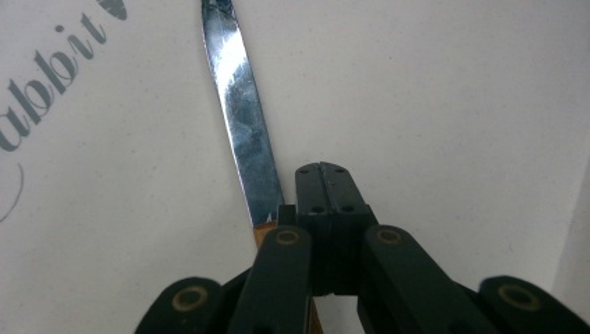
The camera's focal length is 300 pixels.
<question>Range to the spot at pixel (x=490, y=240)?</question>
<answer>~125 mm.</answer>
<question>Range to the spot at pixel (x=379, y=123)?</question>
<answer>~127 mm.</answer>
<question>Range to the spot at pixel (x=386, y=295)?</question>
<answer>~59 mm.</answer>
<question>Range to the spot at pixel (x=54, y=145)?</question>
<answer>~107 mm.</answer>
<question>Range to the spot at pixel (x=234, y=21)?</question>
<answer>~125 mm.</answer>
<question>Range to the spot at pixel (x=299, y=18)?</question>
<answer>~130 mm.</answer>
